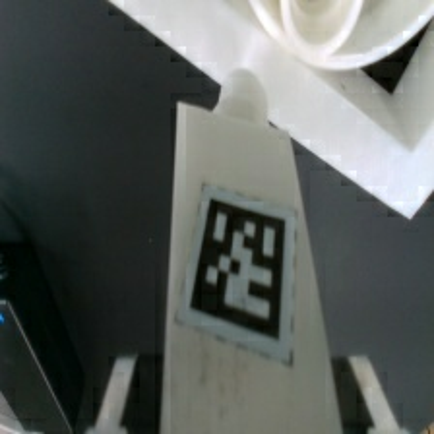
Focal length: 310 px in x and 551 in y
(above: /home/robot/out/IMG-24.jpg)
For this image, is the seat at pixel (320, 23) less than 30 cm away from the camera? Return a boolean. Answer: true
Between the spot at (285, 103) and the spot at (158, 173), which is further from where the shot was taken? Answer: the spot at (158, 173)
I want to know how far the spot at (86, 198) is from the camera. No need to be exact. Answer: approximately 21 cm
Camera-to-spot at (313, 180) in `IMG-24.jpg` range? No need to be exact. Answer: approximately 19 cm
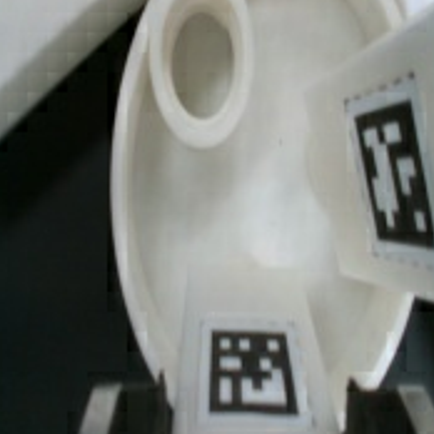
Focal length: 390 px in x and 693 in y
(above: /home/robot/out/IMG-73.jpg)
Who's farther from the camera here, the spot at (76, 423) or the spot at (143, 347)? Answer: the spot at (76, 423)
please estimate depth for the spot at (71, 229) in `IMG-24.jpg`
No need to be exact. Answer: approximately 22 cm
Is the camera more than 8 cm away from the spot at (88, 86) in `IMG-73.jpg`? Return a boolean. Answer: true
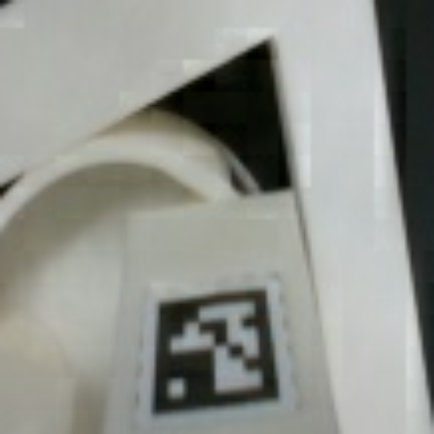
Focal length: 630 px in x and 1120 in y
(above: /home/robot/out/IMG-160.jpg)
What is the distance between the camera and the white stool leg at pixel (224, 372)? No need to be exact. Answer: approximately 9 cm
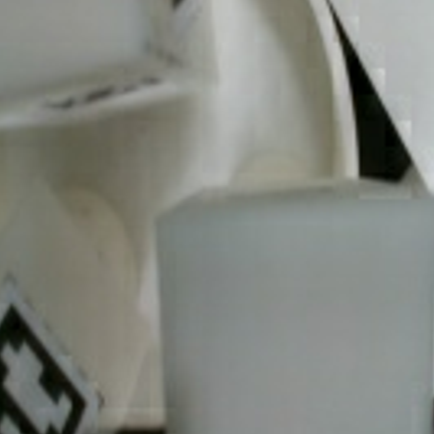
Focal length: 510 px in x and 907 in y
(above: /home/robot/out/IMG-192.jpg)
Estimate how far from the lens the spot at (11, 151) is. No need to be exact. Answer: approximately 15 cm
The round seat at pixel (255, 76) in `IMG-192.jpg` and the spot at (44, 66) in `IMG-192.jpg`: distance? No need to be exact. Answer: approximately 9 cm
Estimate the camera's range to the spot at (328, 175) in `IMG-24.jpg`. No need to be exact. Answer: approximately 19 cm
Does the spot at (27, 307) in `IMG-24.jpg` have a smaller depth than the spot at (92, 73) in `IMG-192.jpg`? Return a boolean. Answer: false
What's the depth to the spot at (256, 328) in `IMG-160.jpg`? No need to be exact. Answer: approximately 10 cm
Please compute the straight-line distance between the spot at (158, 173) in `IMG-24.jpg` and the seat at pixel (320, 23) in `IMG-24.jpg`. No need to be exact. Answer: approximately 11 cm
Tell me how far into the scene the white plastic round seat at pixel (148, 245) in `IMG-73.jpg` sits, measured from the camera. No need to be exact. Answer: approximately 14 cm
